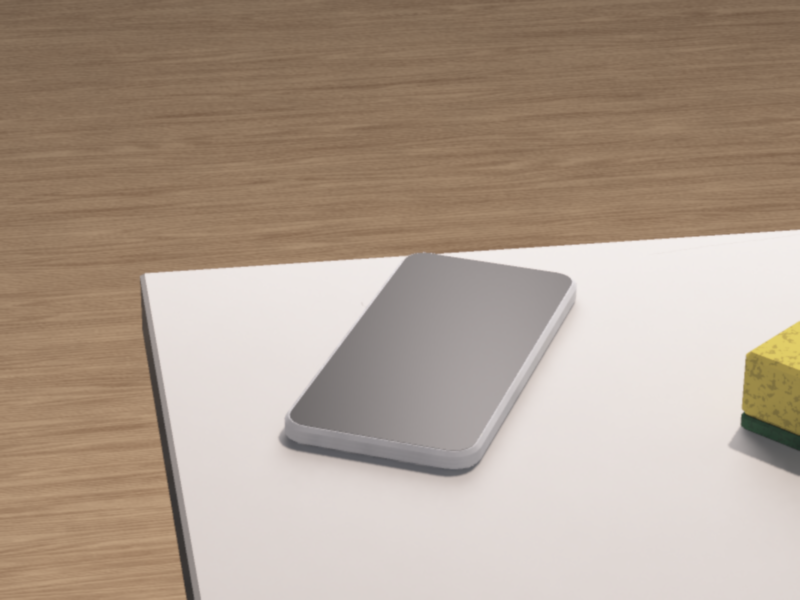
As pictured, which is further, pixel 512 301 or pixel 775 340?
pixel 512 301

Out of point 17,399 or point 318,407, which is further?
point 17,399

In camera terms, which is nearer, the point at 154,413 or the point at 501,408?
the point at 501,408

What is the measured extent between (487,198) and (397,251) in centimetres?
15.4

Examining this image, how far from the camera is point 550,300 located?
1045 mm

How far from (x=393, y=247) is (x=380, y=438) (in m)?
1.57

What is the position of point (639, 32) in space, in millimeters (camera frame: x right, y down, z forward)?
(283, -316, 3035)

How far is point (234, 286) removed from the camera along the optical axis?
42.24 inches

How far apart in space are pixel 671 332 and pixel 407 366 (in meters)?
0.12

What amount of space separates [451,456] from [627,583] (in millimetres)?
94

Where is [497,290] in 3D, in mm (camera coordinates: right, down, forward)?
(40, -4, 1053)

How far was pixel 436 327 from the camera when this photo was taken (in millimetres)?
1024

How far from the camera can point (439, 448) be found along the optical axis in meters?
0.94

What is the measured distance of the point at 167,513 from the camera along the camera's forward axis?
207.2 centimetres

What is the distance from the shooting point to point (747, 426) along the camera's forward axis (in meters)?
0.97

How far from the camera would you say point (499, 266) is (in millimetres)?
1073

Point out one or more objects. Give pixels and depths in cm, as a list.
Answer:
- phone (433, 362): 99.7 cm

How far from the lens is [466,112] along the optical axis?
281.5cm
